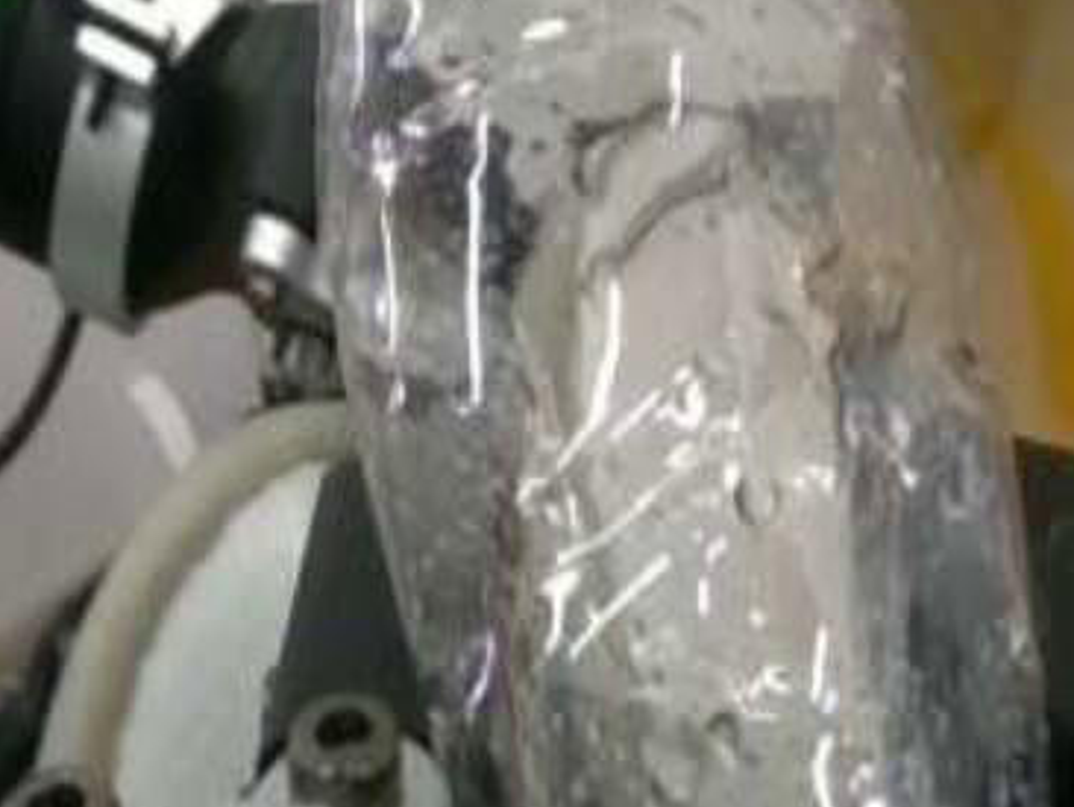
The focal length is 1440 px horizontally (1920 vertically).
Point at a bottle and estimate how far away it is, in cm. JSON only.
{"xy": [691, 465], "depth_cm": 9.4}
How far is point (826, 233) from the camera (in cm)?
10.0
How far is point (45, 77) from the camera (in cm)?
24.5
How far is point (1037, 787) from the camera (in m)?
0.095
